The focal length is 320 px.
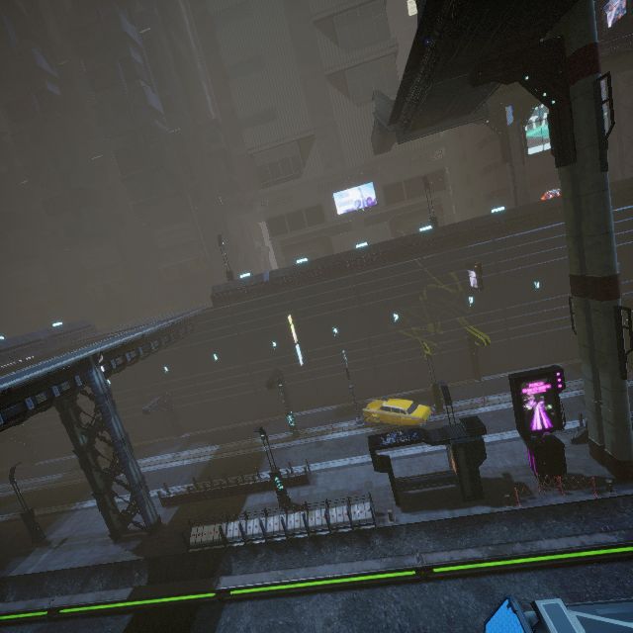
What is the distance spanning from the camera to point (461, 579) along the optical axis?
1399 cm

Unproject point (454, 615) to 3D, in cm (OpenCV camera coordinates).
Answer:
(556, 1205, 1275)

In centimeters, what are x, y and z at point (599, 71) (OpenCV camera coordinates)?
(1093, -944, 1221)

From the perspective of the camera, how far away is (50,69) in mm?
40188

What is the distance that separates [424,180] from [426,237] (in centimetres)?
578

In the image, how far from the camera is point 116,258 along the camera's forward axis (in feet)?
151

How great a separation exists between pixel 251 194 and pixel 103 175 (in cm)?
2054

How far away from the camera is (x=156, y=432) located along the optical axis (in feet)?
111

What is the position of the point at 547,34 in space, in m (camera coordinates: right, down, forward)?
(9.86, -12.06, 13.52)

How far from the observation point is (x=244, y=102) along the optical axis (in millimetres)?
40438

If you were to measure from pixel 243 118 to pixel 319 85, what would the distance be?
10.4m

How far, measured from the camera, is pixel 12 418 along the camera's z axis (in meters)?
14.0

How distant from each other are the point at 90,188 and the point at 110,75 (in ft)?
45.5

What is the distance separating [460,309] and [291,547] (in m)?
22.3

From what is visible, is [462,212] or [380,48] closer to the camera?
[380,48]

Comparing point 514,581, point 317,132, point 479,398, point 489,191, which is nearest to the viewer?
point 514,581

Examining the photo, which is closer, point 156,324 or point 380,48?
point 156,324

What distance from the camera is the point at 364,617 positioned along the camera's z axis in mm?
13484

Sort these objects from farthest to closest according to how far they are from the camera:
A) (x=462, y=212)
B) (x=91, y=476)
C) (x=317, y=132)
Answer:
1. (x=462, y=212)
2. (x=317, y=132)
3. (x=91, y=476)

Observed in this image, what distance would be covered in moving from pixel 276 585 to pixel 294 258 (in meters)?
35.3

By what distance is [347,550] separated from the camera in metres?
16.2

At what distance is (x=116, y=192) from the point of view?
4431 centimetres

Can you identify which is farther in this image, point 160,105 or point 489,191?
point 160,105
